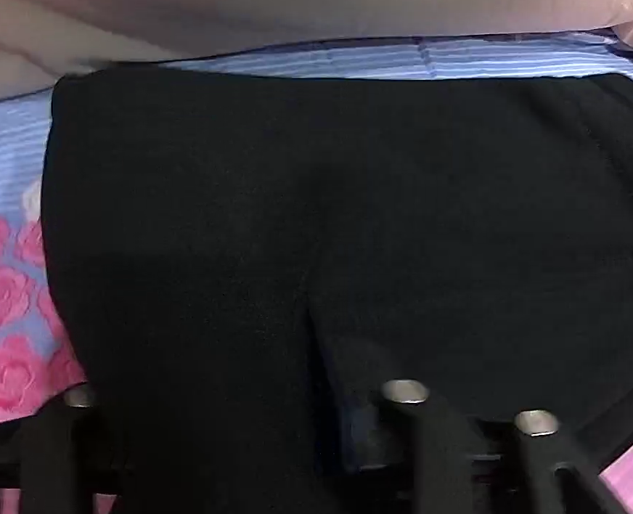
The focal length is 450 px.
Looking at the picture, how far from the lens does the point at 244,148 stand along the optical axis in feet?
0.512

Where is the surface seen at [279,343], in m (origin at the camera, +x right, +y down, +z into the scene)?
(-0.010, 0.023, 0.120)

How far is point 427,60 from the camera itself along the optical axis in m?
0.294

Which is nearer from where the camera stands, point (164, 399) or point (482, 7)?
point (164, 399)

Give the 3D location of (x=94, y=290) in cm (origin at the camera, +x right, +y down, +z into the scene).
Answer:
(-6.2, 1.1, 11.7)

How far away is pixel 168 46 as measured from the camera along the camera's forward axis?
22.9cm

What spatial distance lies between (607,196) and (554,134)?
4.1 cm

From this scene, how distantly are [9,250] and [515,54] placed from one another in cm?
38.2

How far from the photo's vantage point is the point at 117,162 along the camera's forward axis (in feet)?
0.469

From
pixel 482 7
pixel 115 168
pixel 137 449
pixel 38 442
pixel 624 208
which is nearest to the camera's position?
pixel 38 442

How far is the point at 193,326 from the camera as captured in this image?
11.6 cm

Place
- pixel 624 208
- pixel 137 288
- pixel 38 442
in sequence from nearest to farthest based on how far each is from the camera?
1. pixel 38 442
2. pixel 137 288
3. pixel 624 208

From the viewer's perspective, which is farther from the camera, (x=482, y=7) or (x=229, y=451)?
(x=482, y=7)

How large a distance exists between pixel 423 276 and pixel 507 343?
3.6 cm

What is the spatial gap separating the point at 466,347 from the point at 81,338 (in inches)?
4.36

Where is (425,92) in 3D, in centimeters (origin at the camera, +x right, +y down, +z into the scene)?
(5.3, -7.4, 19.6)

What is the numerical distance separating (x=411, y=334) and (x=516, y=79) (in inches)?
6.54

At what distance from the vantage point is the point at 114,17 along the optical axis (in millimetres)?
189

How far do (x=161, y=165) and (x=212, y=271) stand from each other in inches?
1.78

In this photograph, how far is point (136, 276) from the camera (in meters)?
0.121

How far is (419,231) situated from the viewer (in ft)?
0.497

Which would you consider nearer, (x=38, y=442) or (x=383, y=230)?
(x=38, y=442)

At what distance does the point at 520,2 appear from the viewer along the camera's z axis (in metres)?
0.253
